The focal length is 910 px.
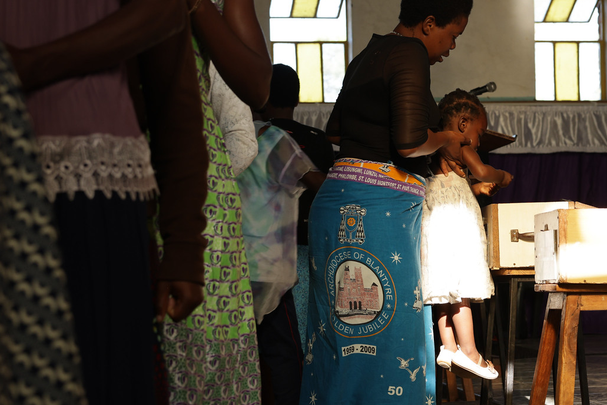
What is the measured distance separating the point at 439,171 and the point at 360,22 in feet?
18.2

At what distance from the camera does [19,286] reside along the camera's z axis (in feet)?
2.54

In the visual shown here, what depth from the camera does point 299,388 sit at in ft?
13.4

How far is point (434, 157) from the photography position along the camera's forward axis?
382cm

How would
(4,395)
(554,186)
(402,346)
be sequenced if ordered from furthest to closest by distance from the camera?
1. (554,186)
2. (402,346)
3. (4,395)

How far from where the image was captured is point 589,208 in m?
2.74

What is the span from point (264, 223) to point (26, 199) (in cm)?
256

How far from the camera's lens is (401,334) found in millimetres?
2956

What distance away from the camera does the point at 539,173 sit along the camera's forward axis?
8811 millimetres

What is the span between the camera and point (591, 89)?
934 centimetres

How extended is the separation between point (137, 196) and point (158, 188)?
199mm

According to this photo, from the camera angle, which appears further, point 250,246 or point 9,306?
point 250,246

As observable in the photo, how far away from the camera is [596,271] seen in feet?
8.57

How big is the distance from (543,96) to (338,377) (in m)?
7.05

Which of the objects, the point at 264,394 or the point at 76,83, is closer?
the point at 76,83

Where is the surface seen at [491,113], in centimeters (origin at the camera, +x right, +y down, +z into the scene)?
(182, -86, 875)

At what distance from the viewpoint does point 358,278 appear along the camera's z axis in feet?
9.79

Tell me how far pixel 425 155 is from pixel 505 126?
5.97 meters

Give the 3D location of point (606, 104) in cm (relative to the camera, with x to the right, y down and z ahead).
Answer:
(300, -97, 889)

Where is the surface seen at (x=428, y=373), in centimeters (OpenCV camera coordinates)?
(43, 59, 309)

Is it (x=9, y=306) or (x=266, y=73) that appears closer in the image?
(x=9, y=306)

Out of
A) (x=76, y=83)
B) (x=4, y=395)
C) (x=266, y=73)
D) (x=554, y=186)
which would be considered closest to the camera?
(x=4, y=395)

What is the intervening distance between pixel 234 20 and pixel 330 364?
1.40 meters
